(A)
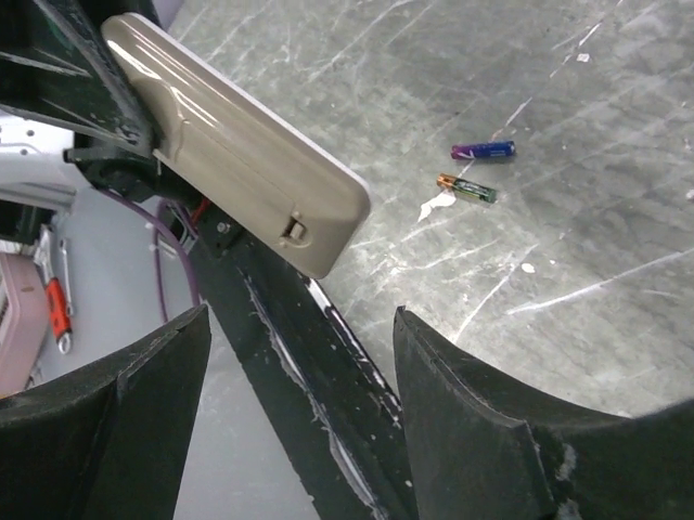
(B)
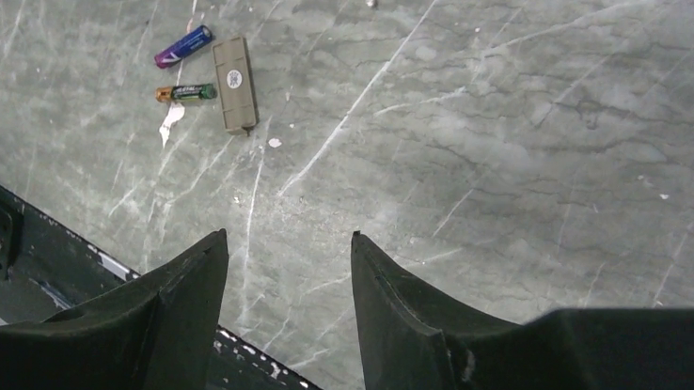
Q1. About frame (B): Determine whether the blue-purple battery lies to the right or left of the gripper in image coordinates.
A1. Left

